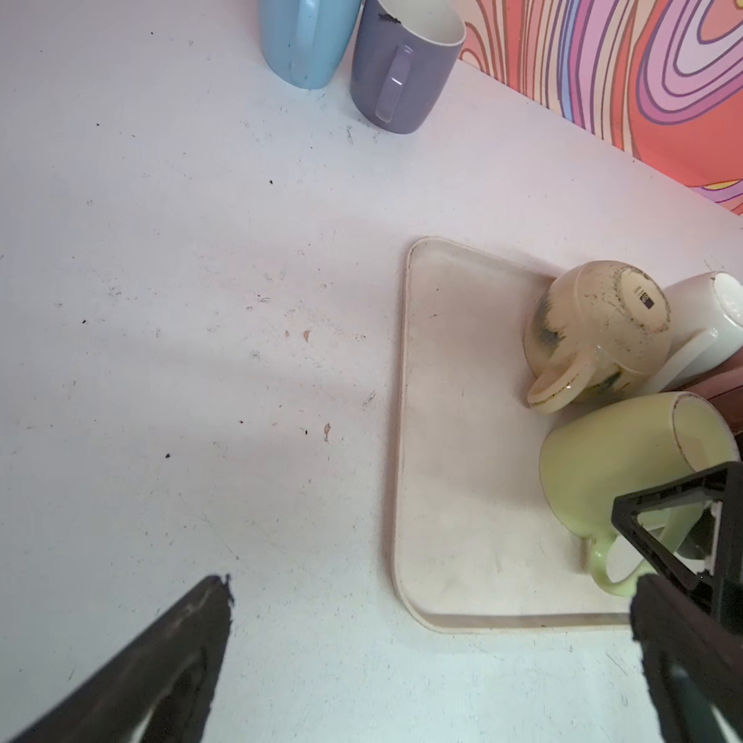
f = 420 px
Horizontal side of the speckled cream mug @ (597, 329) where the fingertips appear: left
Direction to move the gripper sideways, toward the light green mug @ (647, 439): right.
